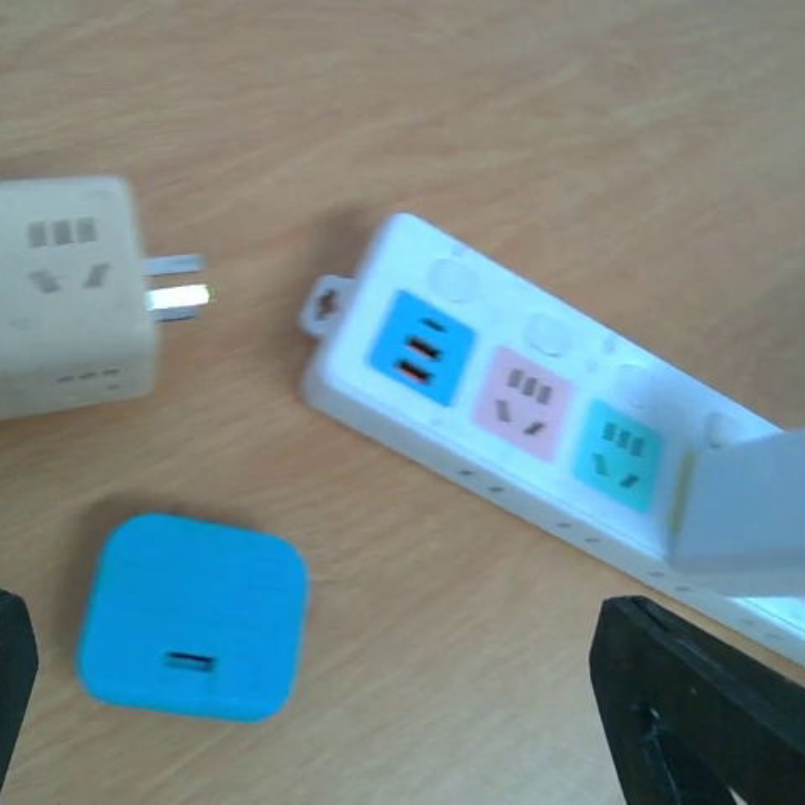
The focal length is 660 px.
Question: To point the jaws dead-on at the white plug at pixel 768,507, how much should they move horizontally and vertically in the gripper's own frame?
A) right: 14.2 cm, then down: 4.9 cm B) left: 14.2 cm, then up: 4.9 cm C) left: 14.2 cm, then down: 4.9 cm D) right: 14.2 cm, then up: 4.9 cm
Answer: A

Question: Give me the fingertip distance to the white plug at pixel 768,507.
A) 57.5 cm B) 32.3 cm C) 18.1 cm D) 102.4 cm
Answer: C

